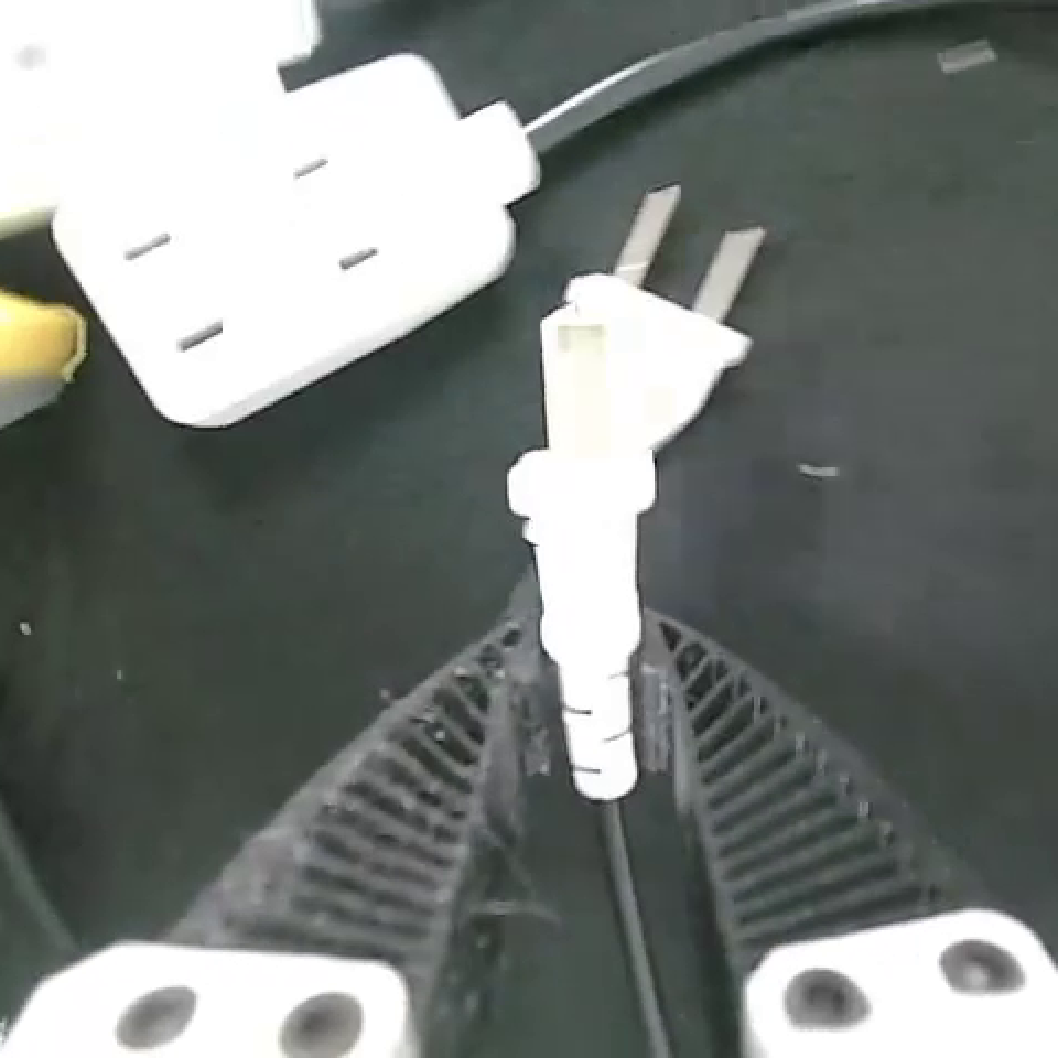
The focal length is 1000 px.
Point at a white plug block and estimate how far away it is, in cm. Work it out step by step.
Pixel: (247, 263)
Edges: (107, 325), (512, 116)
Span in the image = sqrt((512 - 107)^2 + (325 - 116)^2) = 456 px
Physical span ≈ 5.6 cm
Distance from the camera = focal length * physical span / span in the image = 1000 * 5.6 / 456 = 12.3 cm
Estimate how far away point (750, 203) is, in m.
0.149
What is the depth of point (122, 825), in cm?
14.8
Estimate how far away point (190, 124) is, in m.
0.120
